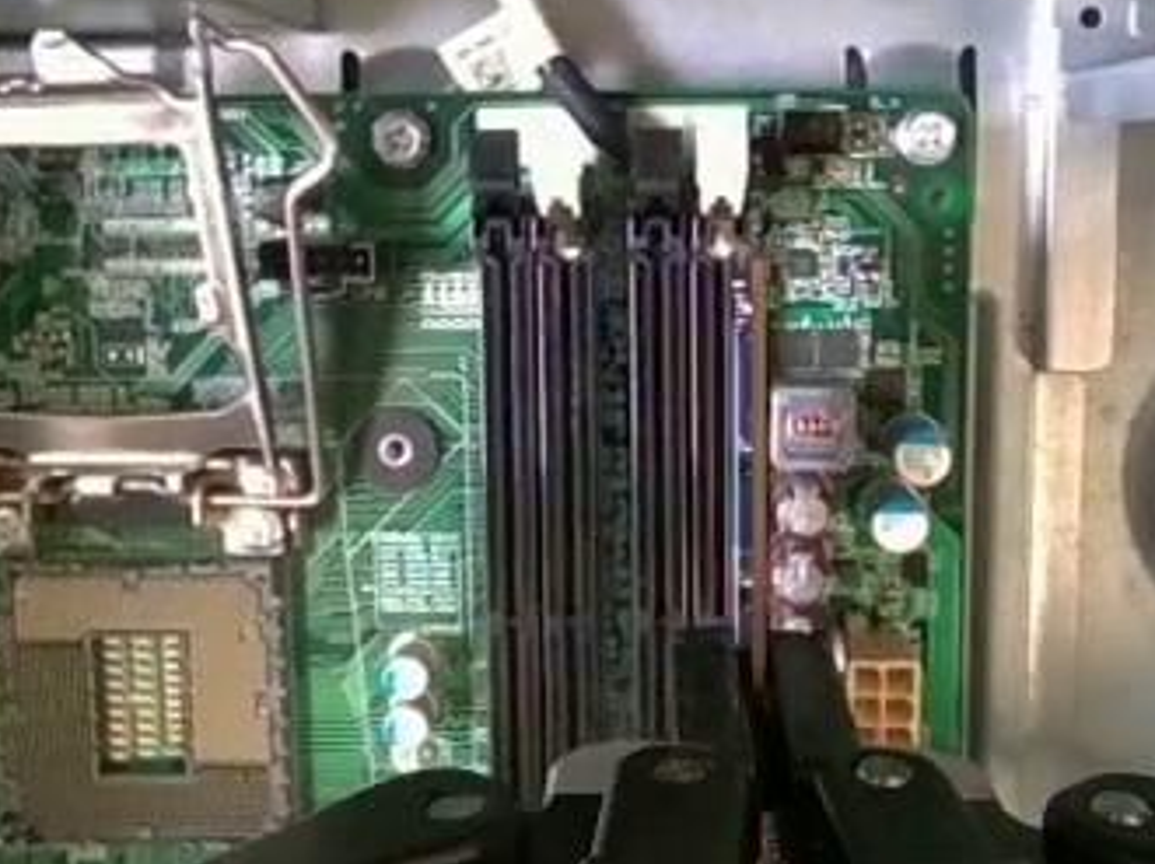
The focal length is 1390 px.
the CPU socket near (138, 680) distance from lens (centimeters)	19.9
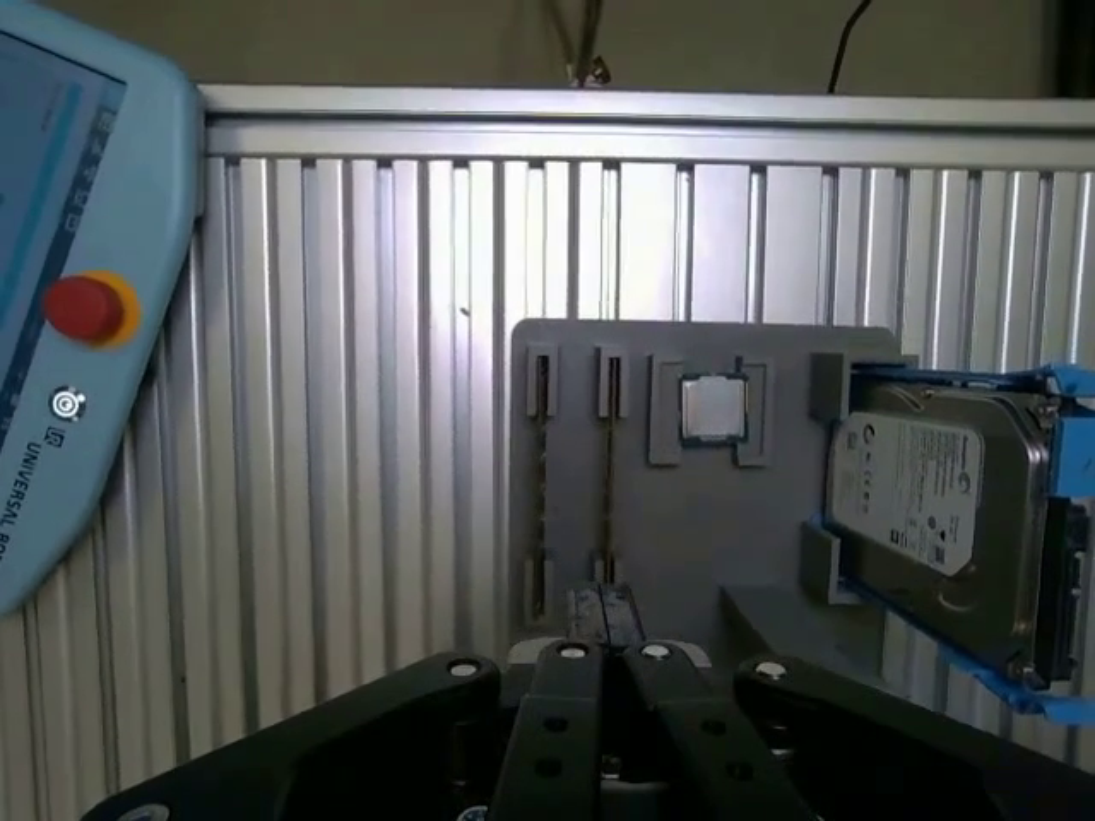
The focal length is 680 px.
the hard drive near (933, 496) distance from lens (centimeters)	27.4
